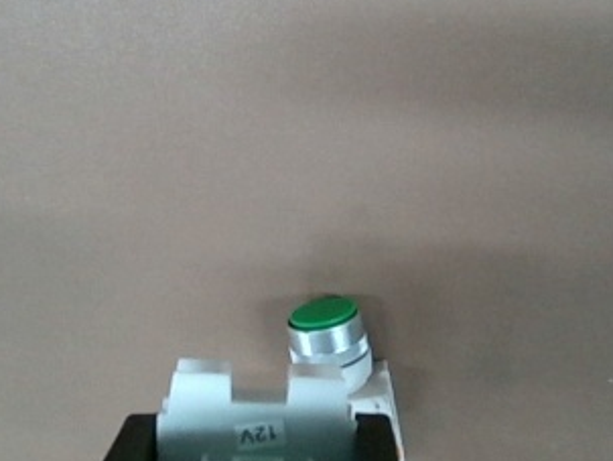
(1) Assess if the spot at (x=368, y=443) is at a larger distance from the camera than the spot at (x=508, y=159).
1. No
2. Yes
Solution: 1. No
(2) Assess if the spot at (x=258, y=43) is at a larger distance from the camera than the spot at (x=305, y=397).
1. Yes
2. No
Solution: 1. Yes
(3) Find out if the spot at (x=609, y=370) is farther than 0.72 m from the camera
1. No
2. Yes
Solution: 1. No
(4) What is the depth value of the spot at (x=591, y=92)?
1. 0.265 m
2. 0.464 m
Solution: 1. 0.265 m
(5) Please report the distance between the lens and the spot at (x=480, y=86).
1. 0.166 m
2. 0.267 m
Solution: 2. 0.267 m
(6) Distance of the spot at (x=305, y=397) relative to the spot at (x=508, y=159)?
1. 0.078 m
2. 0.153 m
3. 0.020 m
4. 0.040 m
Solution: 2. 0.153 m
